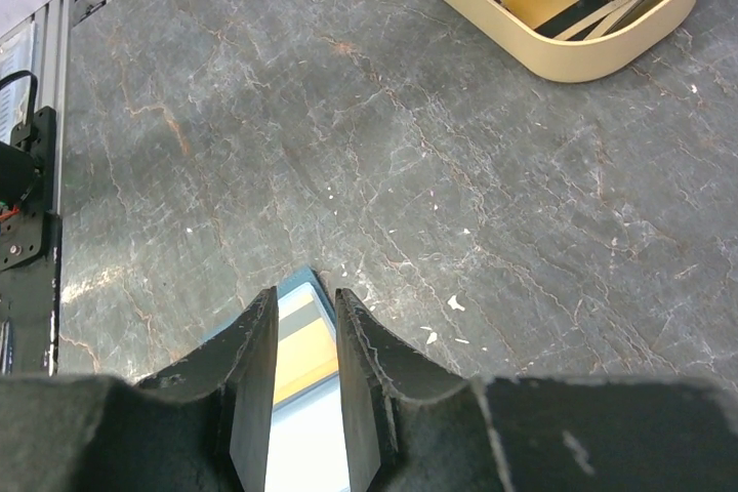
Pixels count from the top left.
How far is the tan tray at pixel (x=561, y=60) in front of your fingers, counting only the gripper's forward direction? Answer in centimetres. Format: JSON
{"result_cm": 16.3}
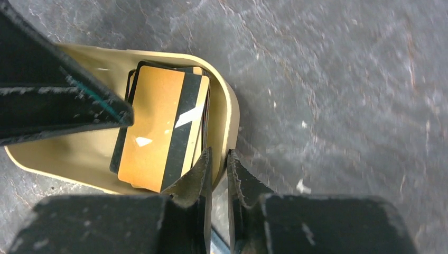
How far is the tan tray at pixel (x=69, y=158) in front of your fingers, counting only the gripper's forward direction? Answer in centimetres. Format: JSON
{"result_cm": 2.4}
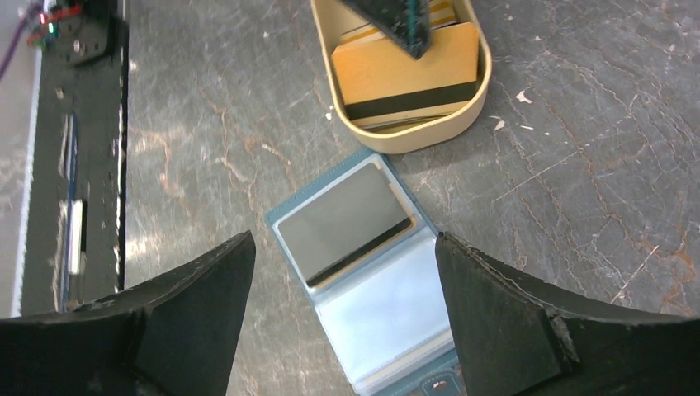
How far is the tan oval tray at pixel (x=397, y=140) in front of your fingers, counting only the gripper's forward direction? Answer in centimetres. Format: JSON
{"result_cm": 9.3}
